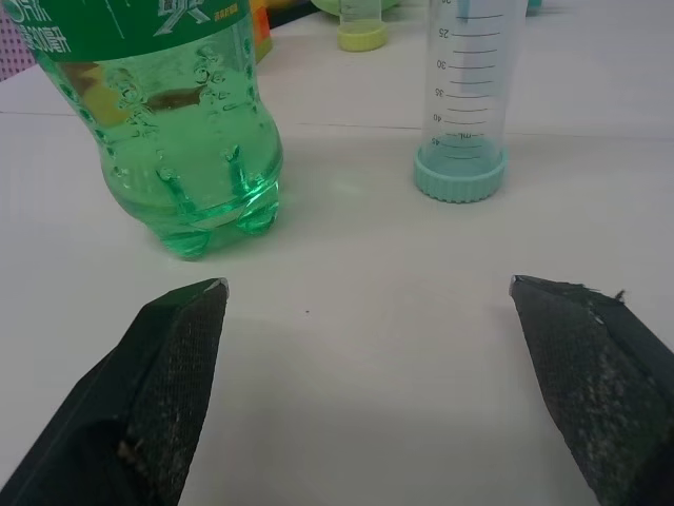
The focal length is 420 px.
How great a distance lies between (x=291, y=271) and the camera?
0.505 feet

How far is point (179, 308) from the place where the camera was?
75 mm

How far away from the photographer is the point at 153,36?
0.111 metres

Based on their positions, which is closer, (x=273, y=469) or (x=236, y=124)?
(x=273, y=469)

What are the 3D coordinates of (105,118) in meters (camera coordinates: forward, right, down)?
(0.127, -0.071, -0.042)

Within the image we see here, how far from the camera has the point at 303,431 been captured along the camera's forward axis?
0.330ft

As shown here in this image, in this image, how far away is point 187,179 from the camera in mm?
141

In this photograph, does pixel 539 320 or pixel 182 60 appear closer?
pixel 539 320

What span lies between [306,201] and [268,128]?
0.038 metres

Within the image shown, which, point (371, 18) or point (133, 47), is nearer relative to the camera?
point (133, 47)

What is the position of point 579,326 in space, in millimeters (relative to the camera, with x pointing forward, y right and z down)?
(74, 43, 13)

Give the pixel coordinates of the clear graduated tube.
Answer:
[463, 96]

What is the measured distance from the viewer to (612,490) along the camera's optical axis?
0.064 m

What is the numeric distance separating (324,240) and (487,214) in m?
0.066

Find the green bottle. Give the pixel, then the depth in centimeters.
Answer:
(159,117), 12.9 centimeters

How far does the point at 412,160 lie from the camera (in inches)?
7.84

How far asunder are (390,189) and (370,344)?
0.085 m

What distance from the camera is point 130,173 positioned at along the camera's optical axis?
14.2 cm

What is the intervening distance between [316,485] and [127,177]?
116 mm
